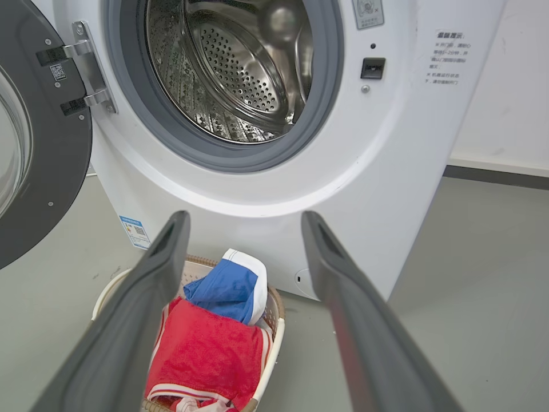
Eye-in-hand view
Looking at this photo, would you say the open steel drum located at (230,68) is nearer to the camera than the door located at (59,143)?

no

